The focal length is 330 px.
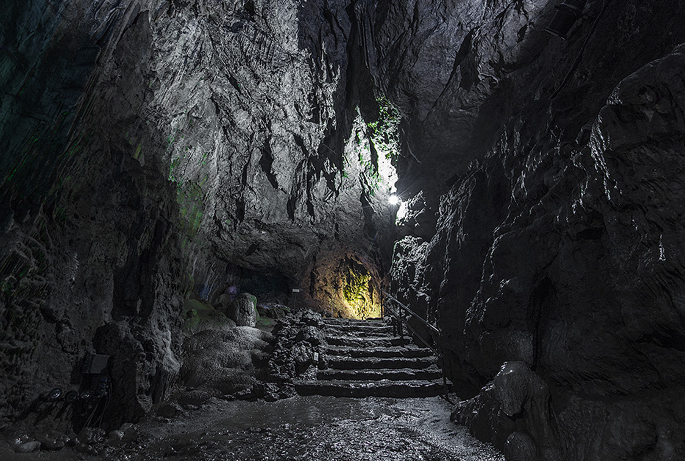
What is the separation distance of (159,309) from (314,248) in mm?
9188

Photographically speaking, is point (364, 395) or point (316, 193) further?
point (316, 193)

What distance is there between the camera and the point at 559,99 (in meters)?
5.19

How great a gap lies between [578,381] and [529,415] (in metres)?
0.69

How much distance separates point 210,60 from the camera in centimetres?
944

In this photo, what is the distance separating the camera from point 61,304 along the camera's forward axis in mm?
4600

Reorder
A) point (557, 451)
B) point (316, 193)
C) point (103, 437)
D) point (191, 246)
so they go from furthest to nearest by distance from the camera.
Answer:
1. point (316, 193)
2. point (191, 246)
3. point (103, 437)
4. point (557, 451)

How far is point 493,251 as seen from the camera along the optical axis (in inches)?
223

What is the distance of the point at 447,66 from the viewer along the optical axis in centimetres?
893

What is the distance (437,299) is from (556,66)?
17.4ft

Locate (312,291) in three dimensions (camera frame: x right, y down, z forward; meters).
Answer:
(-1.50, 3.00, 16.17)

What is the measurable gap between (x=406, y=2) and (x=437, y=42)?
1647 mm

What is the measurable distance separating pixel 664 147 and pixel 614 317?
1.78 meters

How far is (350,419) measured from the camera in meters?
5.41

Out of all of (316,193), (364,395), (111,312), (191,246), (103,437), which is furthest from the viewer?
(316,193)

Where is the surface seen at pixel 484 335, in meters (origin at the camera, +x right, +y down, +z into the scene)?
(2.39, 1.77, 5.58)

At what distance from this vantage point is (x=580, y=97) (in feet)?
15.8

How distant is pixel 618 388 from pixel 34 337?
6848 millimetres

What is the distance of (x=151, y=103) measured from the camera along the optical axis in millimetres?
7153

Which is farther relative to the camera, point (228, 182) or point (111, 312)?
point (228, 182)

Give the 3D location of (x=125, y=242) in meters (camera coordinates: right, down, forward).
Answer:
(-4.04, 0.21, 6.03)

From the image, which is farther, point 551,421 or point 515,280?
point 515,280

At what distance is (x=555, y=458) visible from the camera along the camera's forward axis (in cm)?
366
